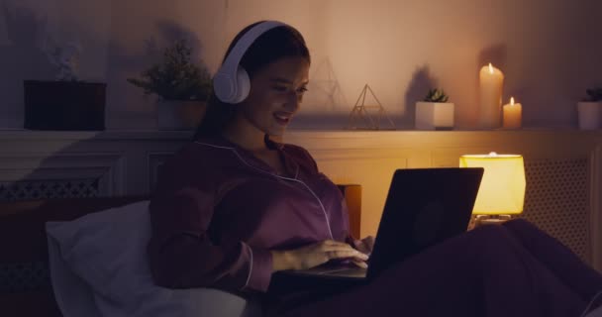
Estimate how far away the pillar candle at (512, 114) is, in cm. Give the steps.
Opposite edges: (512, 96), (512, 128)
Physical size ≈ 12.3 cm
Apparent size = 128 − 96 = 32 px
Focal length ≈ 800 px
Distance from the camera = focal length × physical size ÷ apparent size = 800 × 12.3 ÷ 32 = 307.5 cm
